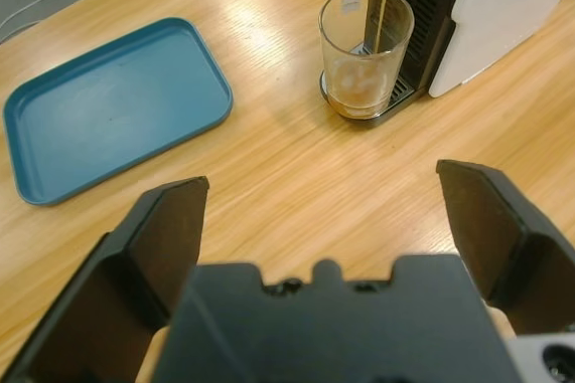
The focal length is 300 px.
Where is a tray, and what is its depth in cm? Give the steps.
Position in the image: (146, 91)
Edges: (11, 157), (212, 58)
Apparent span = √((212 - 11)² + (157 - 58)²) = 224 px
True span ≈ 24.0 cm
Depth = focal length × true span / apparent span = 300 × 24.0 / 224 = 32.1 cm
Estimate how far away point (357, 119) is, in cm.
30.1
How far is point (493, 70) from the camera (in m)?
0.34
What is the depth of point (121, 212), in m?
0.30
